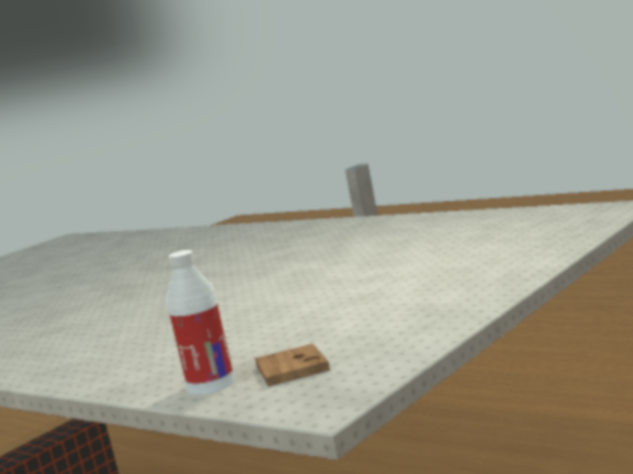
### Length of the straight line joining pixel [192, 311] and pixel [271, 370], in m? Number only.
0.125

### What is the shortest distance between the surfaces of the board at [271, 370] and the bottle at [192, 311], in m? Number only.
0.033

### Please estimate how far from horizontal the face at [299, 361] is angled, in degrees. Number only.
3

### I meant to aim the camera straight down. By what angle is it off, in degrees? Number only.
79

